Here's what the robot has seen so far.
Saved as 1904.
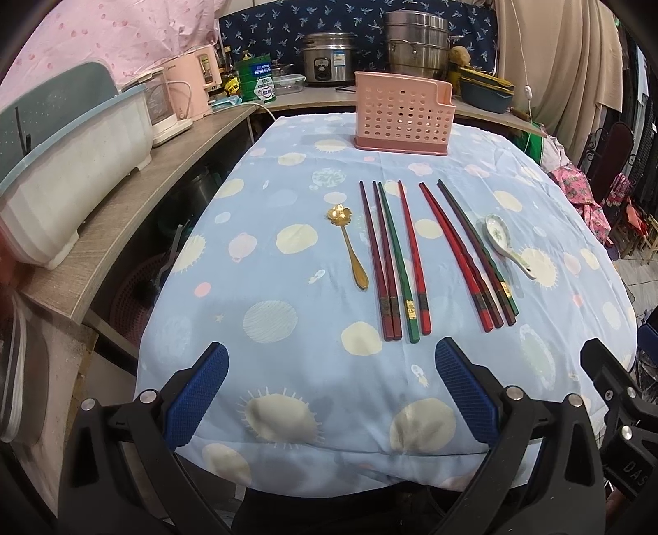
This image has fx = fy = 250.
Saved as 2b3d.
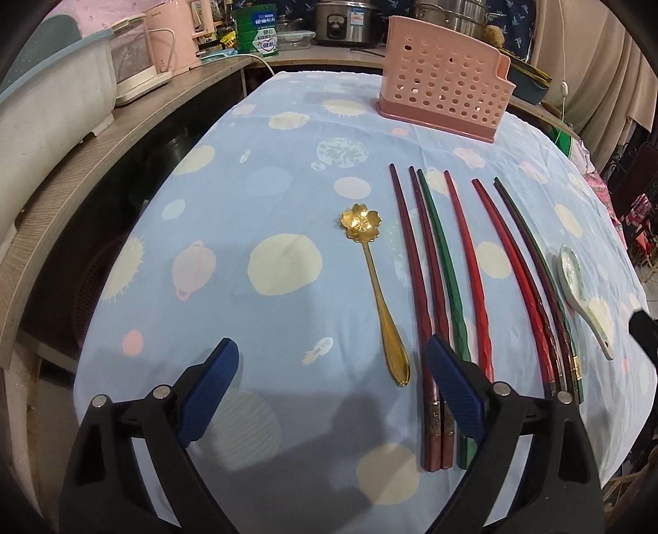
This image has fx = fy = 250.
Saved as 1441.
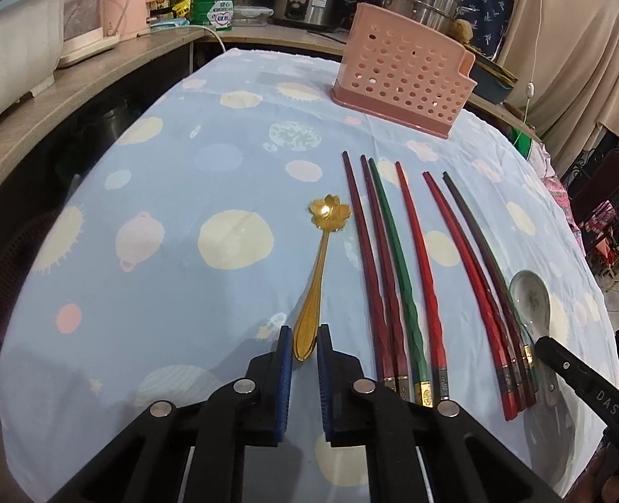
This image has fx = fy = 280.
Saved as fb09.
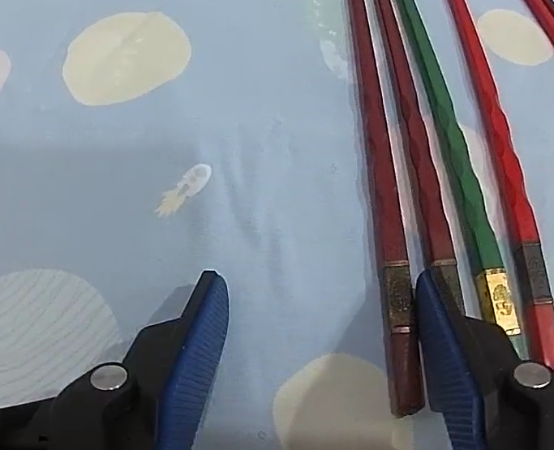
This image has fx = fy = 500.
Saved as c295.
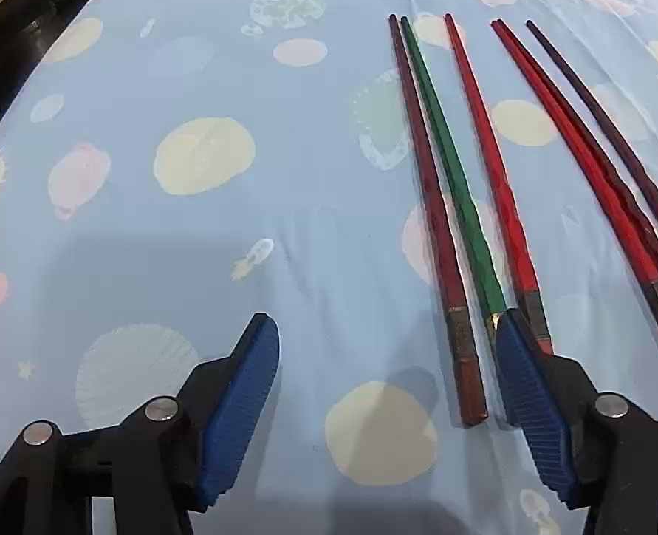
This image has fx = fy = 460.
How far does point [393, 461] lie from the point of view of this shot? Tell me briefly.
Depth: 12.8 cm.
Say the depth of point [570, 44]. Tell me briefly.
The depth is 23.8 cm.
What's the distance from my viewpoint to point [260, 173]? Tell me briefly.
Depth: 18.5 cm.
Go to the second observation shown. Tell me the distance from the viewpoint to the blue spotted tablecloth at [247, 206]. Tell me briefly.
Maybe 18.3 cm.
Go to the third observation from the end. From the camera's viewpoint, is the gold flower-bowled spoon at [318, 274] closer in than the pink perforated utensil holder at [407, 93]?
Yes.
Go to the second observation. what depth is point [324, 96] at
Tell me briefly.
The camera is 31.2 cm from point [324, 96].
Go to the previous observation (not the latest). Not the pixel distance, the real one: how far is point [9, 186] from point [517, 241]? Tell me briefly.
~15.4 cm
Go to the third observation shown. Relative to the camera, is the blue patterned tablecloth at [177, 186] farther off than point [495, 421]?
Yes.
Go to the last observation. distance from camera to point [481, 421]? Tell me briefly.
About 13.2 cm from the camera.
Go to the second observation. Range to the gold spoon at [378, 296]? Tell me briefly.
I'd say 14.6 cm.
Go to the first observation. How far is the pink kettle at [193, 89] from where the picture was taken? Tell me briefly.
Approximately 54.0 cm.
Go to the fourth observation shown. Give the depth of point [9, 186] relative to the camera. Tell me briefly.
Estimated at 13.9 cm.
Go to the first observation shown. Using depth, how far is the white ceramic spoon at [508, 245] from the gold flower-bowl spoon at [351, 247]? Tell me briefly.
About 19.8 cm apart.
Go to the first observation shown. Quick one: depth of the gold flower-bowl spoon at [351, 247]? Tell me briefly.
26.6 cm.
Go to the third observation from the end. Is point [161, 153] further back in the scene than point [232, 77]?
No.
